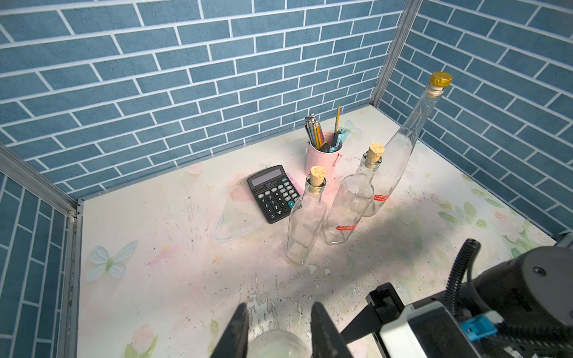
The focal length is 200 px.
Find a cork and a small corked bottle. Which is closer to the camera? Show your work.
Cork: pixel (317, 170), depth ≈ 29.1 cm
Small corked bottle: pixel (309, 209), depth ≈ 33.2 cm
Depths: 29.1 < 33.2
Closer to the camera: cork
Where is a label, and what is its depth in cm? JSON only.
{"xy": [341, 228], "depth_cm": 44.2}
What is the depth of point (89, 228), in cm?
52.9
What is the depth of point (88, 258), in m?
0.48
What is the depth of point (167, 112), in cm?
55.1
